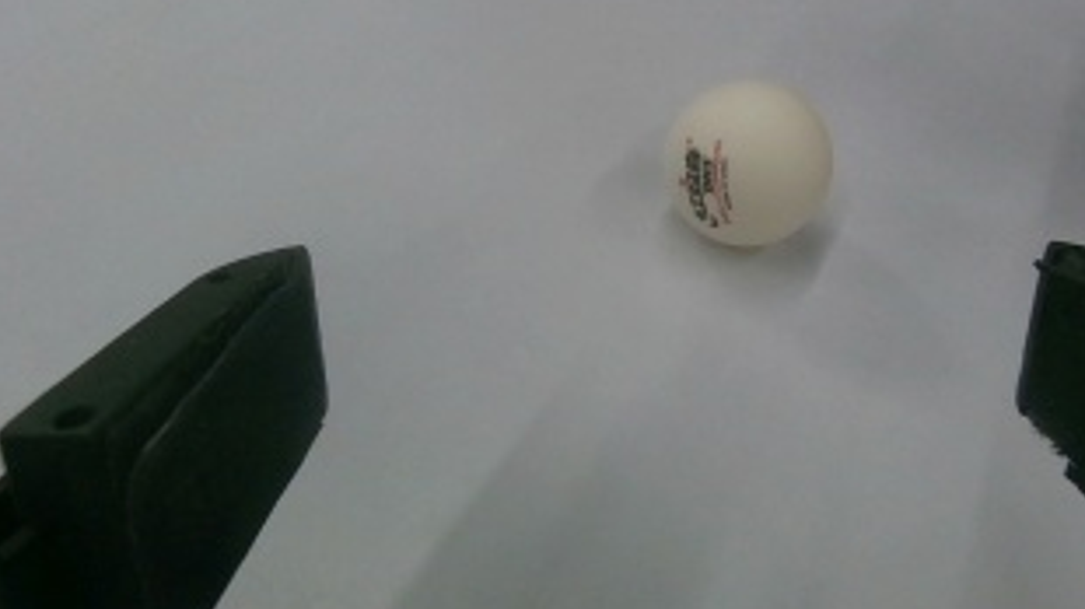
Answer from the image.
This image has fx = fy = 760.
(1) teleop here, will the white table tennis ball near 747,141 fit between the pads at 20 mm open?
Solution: No
